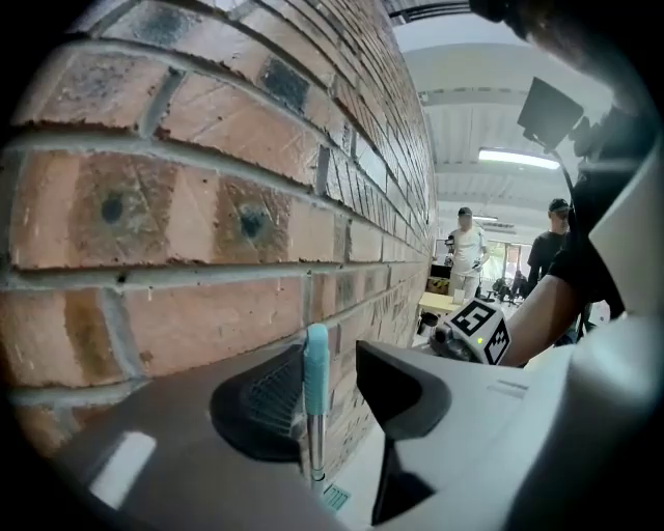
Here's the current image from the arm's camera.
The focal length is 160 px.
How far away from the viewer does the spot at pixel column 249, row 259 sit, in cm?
Roughly 8.8 cm.

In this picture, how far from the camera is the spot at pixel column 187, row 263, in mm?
Roughly 61 mm.

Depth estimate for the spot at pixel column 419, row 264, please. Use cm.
Roughly 86.4 cm.

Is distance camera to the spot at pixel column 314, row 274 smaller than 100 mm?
Nope.

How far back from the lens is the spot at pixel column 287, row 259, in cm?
Roughly 11.2 cm.

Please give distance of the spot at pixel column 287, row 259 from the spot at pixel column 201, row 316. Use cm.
Roughly 6.6 cm.

